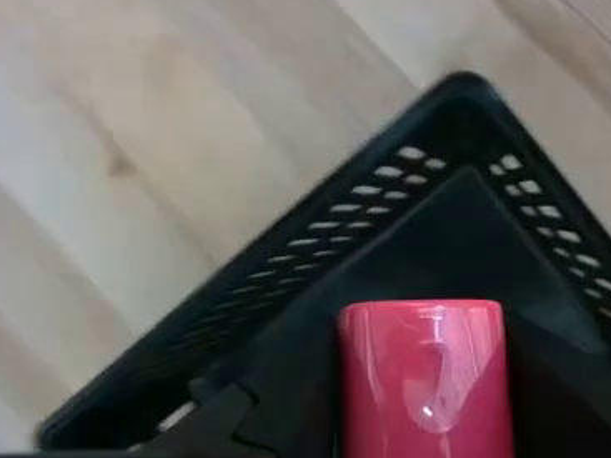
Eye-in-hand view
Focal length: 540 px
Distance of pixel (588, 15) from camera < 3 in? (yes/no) No
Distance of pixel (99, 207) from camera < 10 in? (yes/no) Yes
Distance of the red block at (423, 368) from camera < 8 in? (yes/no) Yes
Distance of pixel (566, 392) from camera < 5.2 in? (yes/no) Yes
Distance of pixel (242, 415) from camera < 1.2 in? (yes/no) No
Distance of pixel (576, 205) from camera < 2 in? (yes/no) No
